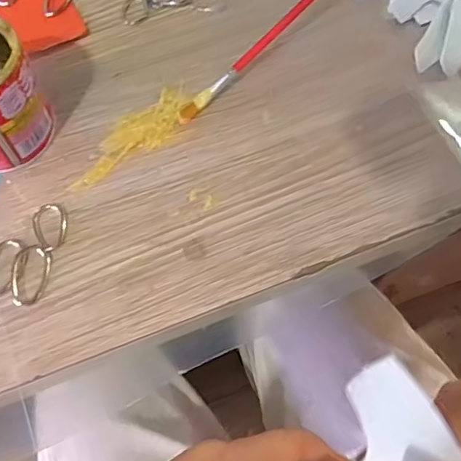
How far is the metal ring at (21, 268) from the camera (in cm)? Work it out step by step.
Opposite edges: (37, 244), (21, 306)
Actual span ≈ 3.5 cm
Apparent span = √((37 − 21)² + (306 − 244)²) = 64 px
Focal length ≈ 520 px
Depth = focal length × actual span ÷ apparent span = 520 × 3.5 ÷ 64 = 28.4 cm
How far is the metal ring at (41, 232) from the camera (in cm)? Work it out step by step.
Opposite edges: (50, 203), (50, 251)
Actual span ≈ 2.7 cm
Apparent span = 251 − 203 = 48 px
Depth = focal length × actual span ÷ apparent span = 520 × 2.7 ÷ 48 = 29.2 cm
